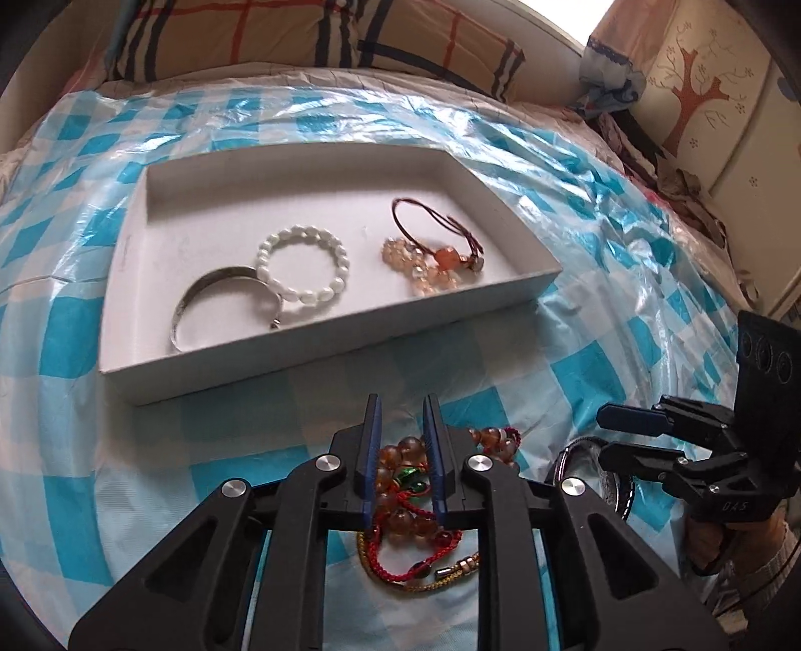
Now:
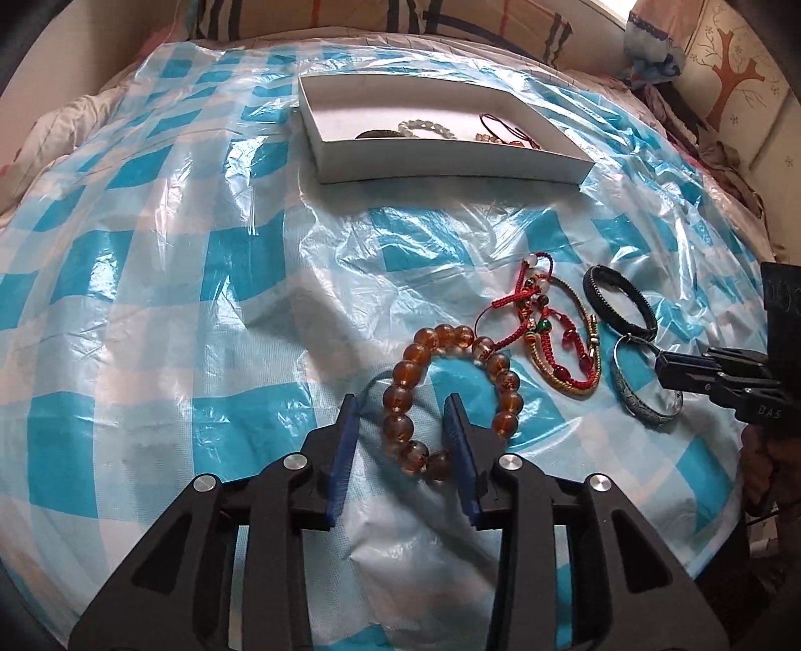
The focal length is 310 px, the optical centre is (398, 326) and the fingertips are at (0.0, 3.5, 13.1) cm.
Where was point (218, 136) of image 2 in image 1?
[40, 294]
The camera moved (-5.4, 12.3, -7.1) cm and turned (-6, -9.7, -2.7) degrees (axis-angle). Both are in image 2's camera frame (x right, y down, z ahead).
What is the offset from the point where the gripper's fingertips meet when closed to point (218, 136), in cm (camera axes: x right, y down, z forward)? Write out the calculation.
In image 1: (40, 294)
Lens distortion: too large to triangulate
Depth by eye ≈ 20.0 cm
Right of the camera ≈ -16.0 cm
Down from the camera ≈ -16.8 cm
Offset = (right, down, depth) - fingertips = (-16.0, -16.8, 20.0) - (0.0, 3.5, 13.1) = (-16.0, -20.3, 6.9) cm
Between the fingers? no
